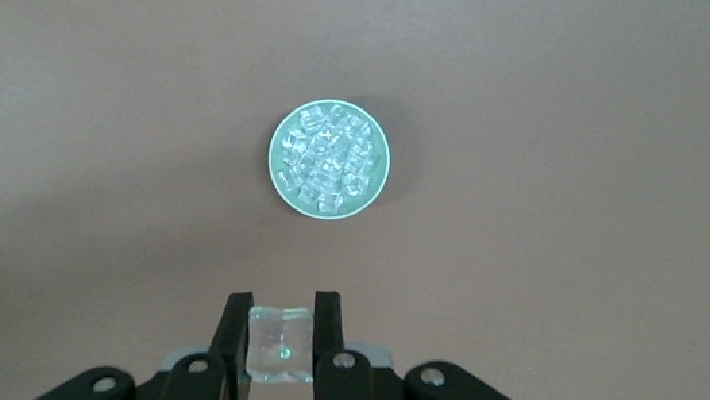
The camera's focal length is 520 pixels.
<question>Please work out how wide the ice bowl is. Use millimeters. Answer in a sentence. Don't guess: give "can't see it" if it isn't shown.</question>
<answer>The ice bowl is approximately 135 mm in width.</answer>
